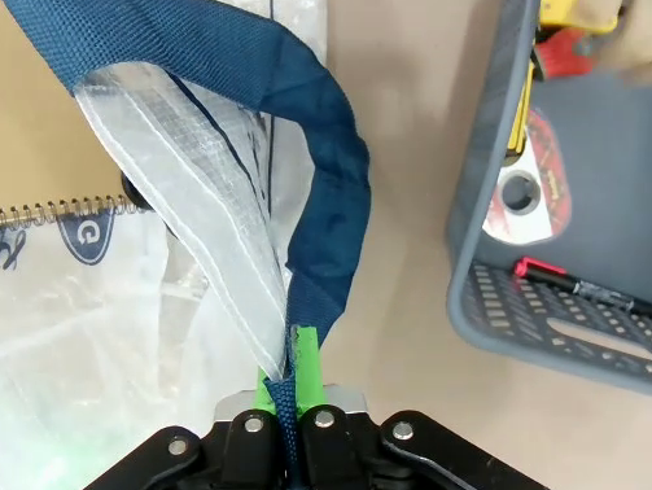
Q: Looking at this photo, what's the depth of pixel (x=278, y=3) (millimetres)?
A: 293
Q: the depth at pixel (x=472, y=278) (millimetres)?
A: 282
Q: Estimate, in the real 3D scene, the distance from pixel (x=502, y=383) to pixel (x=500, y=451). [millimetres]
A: 69
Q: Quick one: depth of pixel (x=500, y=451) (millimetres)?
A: 357
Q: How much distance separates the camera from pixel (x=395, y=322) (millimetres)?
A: 347
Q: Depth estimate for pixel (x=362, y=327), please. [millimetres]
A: 351
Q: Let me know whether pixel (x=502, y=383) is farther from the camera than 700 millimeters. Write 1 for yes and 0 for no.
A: 0
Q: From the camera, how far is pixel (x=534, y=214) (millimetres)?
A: 310
